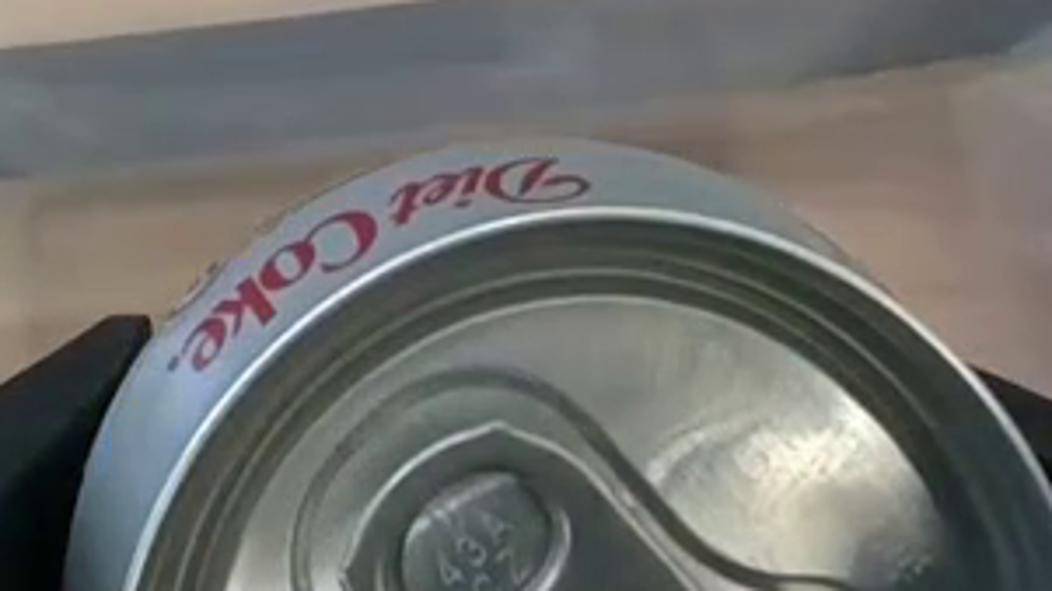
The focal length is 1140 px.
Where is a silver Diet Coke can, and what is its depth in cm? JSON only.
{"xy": [585, 477], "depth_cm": 7.2}
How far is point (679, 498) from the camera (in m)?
0.073
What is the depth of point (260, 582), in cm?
6.9
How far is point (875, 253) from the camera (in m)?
0.217
